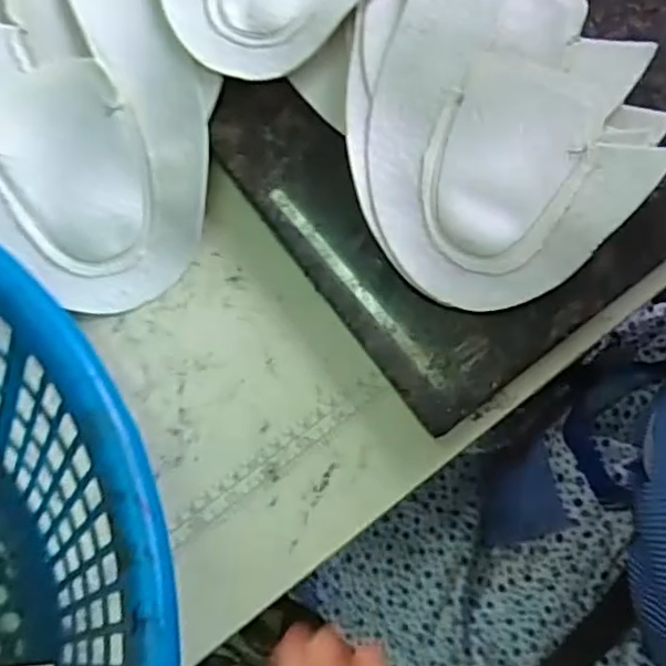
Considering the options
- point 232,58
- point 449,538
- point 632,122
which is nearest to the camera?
point 632,122

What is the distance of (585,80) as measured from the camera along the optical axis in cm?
40.2

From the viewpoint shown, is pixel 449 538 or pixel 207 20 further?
pixel 449 538

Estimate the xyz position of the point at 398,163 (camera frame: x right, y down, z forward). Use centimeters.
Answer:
(4.2, -10.0, 40.6)

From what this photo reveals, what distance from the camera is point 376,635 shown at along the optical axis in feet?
1.867

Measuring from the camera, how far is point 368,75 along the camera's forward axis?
42.5 centimetres

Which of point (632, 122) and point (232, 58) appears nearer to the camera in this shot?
point (632, 122)

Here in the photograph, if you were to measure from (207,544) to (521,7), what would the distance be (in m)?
0.375

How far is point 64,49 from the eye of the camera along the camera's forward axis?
1.517 ft

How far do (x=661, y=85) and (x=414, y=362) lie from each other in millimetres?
235

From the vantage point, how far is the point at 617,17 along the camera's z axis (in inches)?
16.72

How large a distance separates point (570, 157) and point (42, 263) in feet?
1.056

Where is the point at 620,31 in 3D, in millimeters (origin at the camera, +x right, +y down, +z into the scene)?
(188, -197, 424)

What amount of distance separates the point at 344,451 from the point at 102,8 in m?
0.310

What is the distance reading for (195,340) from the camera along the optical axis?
45.8cm

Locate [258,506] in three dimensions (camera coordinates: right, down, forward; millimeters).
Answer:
(-38, 100, 429)

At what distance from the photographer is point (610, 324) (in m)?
0.411

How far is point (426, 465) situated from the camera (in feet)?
1.359

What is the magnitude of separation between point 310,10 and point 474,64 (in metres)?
0.111

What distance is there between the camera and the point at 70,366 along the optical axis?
355 millimetres

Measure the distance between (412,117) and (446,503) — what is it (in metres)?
0.306

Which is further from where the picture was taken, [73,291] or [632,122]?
[73,291]

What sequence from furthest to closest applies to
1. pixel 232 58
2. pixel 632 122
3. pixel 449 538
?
pixel 449 538 → pixel 232 58 → pixel 632 122
